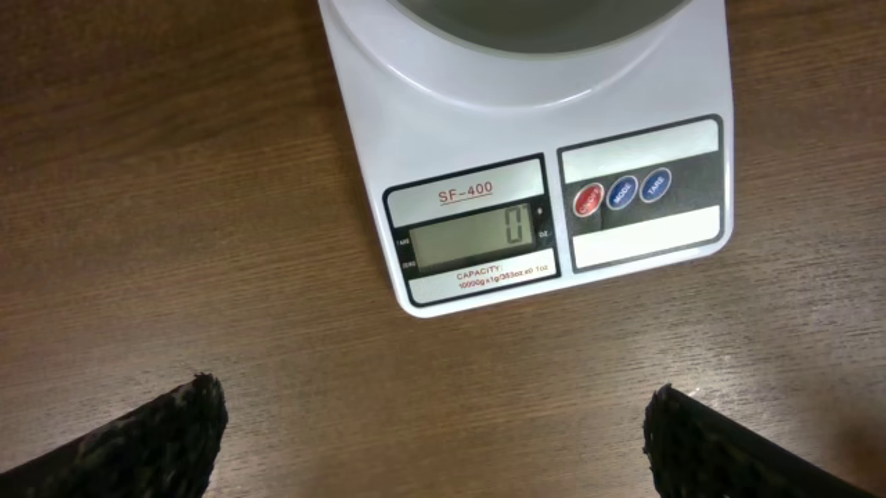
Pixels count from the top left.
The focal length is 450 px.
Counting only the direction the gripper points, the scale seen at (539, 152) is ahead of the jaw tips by 11 centimeters.
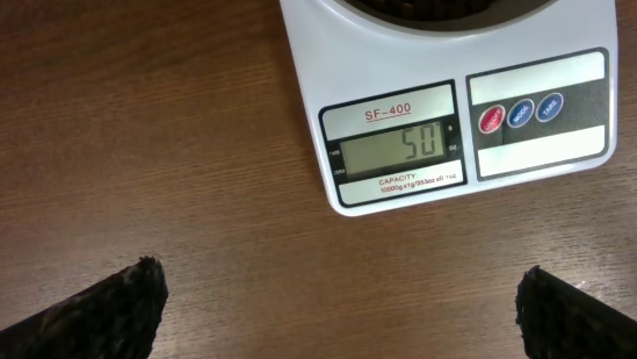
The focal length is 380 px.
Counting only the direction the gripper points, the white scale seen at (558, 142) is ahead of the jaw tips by 10 centimeters.
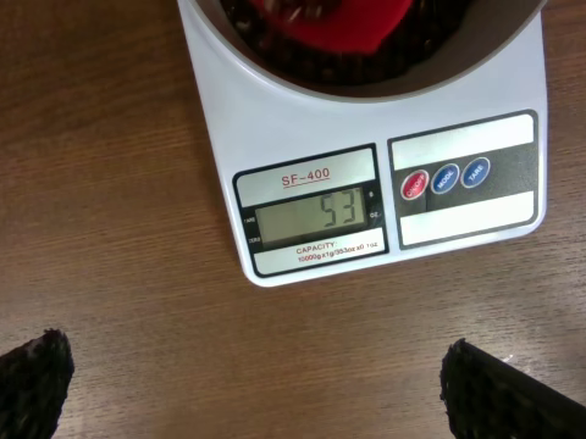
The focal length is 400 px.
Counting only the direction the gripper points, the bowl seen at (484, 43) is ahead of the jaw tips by 7 centimeters.
